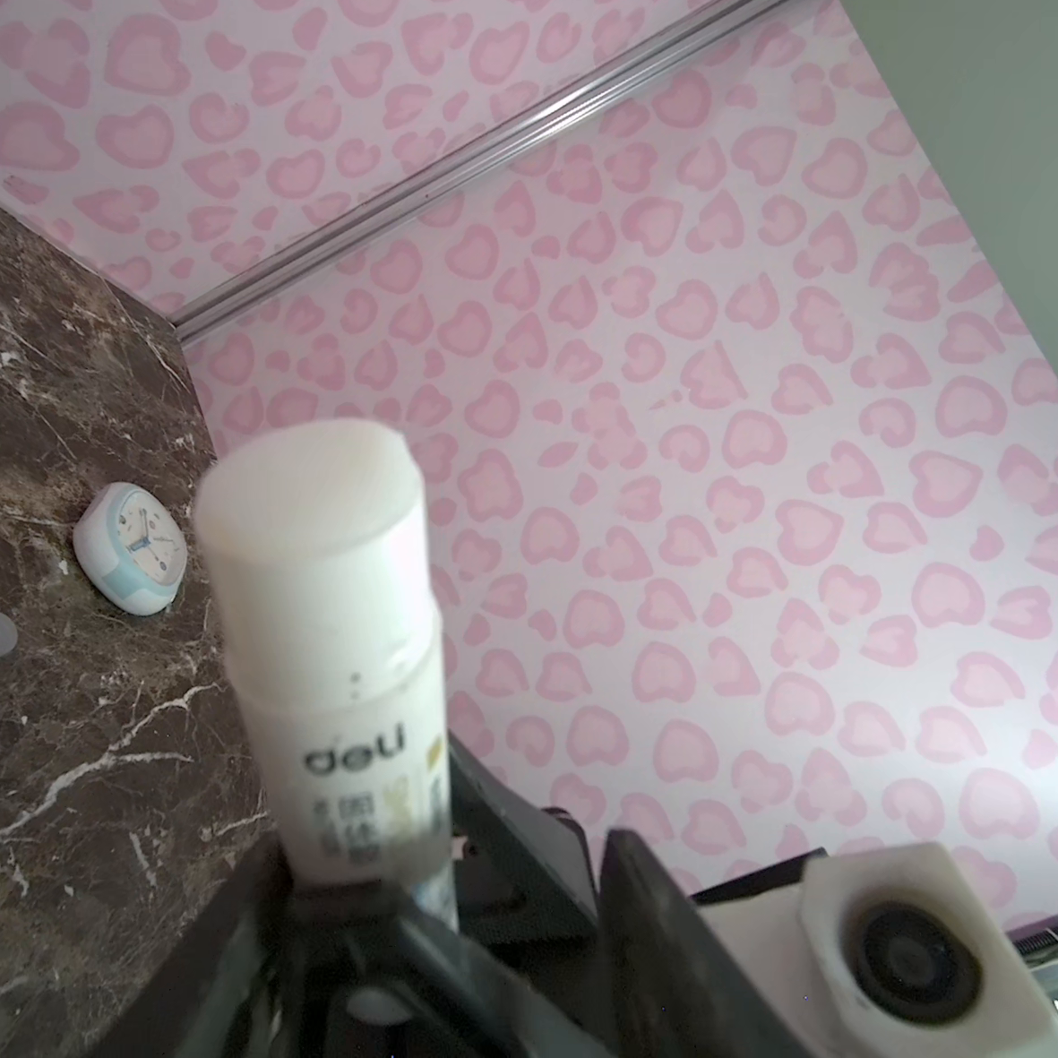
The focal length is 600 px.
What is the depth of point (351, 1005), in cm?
8.5
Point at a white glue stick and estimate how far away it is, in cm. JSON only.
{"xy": [327, 548], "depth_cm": 5.9}
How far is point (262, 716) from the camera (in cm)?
6.7
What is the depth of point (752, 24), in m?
0.758
